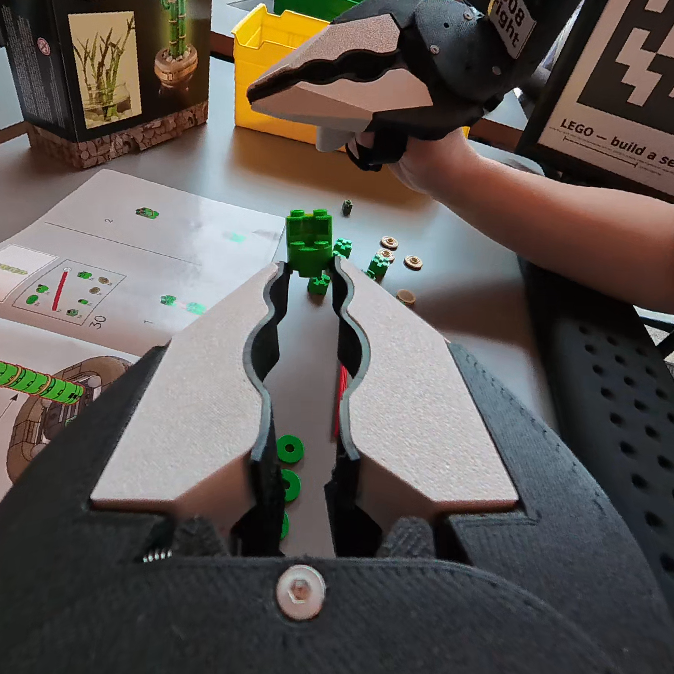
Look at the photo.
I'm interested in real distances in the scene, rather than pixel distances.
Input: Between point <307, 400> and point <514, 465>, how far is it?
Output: ~19.0 centimetres
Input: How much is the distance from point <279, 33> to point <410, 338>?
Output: ~66.2 centimetres
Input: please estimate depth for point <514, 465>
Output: ~7.3 centimetres
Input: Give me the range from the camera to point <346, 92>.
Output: ~21.2 centimetres
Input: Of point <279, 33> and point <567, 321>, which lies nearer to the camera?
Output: point <567, 321>
